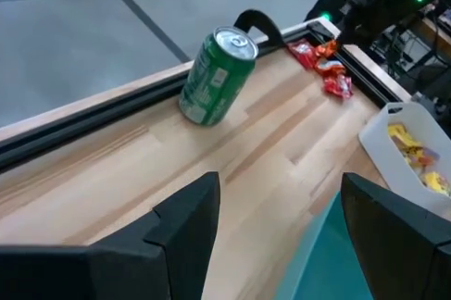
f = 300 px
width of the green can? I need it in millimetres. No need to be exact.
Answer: 60 mm
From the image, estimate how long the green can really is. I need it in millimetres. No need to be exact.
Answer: 128 mm
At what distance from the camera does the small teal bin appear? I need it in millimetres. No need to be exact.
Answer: 352 mm
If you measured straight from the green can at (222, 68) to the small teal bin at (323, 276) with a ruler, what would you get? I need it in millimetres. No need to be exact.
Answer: 266 mm
